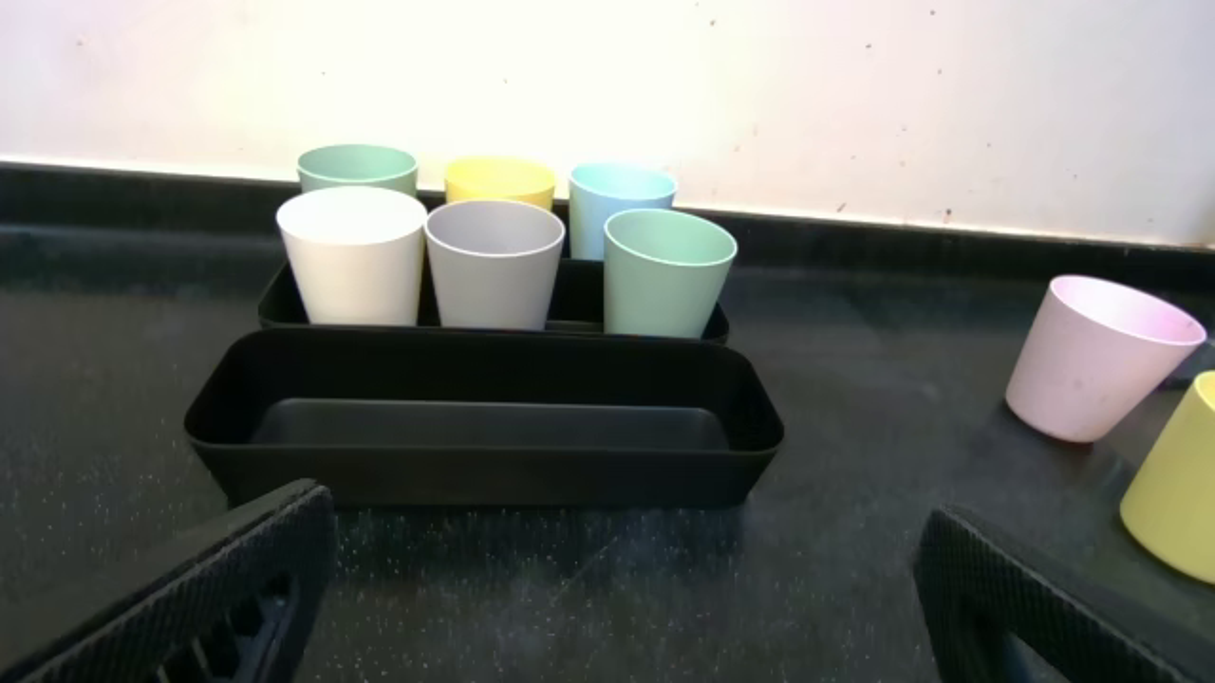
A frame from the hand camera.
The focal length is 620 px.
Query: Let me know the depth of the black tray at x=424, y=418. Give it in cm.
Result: 32.9
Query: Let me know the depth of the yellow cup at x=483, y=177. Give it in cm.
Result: 41.0
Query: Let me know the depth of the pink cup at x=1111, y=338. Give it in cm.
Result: 33.3
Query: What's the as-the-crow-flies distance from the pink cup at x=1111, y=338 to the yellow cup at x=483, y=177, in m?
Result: 0.381
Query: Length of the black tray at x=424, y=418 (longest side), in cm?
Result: 26.2
